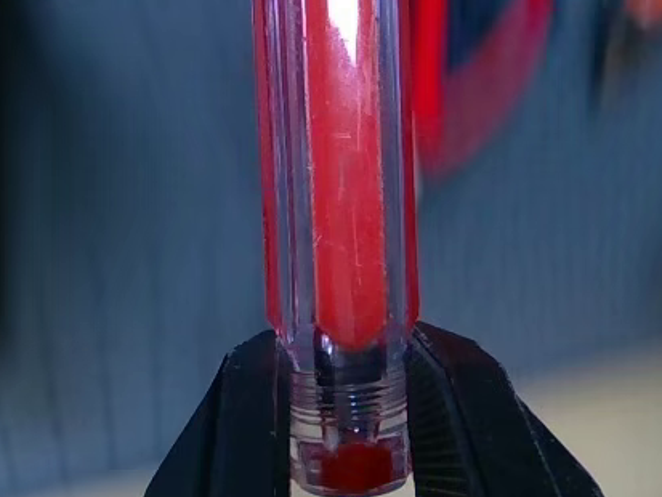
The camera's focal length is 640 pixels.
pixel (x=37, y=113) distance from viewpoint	22.9 cm
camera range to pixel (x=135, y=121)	24.5 cm
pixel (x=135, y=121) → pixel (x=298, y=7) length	17.1 cm
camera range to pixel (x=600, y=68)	32.2 cm
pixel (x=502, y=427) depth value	7.1 cm
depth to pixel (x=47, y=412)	29.9 cm
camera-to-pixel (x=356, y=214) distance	9.0 cm
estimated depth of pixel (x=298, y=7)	9.1 cm
